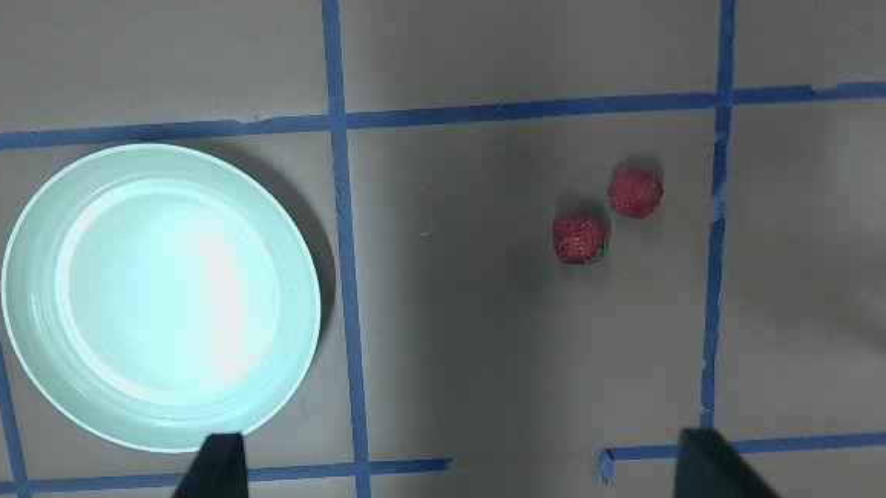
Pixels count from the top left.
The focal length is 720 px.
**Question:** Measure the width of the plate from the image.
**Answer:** Looks like 7.8 inches.

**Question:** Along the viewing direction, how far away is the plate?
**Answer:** The plate sits about 18.4 inches away.

